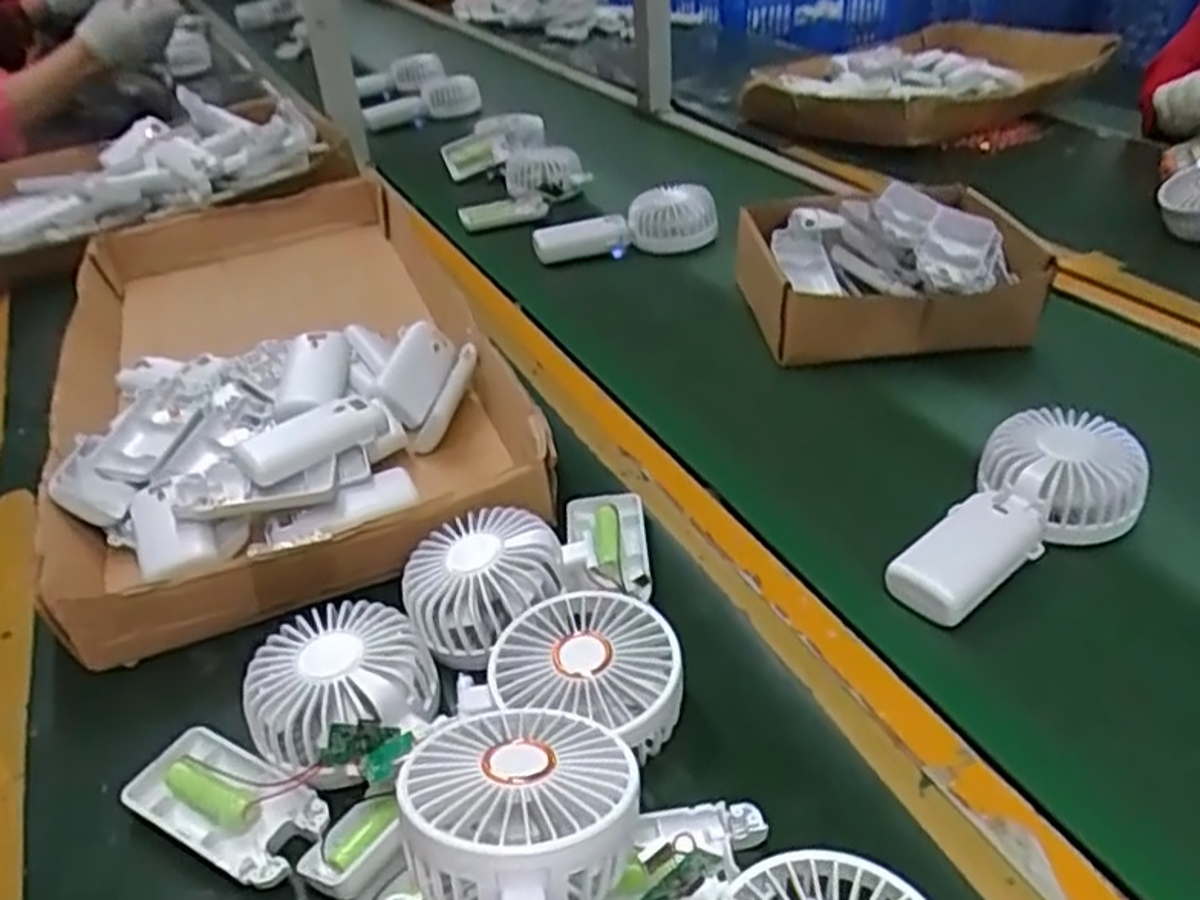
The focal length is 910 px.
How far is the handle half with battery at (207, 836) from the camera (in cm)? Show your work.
Edge pixels: (133, 777), (286, 879)
True size ≈ 8.2 cm
Apparent size = sqrt((286 - 133)^2 + (879 - 777)^2) = 184 px
Distance from the camera = focal length * true size / apparent size = 910 * 8.2 / 184 = 40.6 cm
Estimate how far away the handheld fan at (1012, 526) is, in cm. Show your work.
Edge pixels: (885, 582), (1141, 442)
True size ≈ 16.0 cm
Apparent size = sqrt((1141 - 885)^2 + (582 - 442)^2) = 292 px
Distance from the camera = focal length * true size / apparent size = 910 * 16.0 / 292 = 49.9 cm
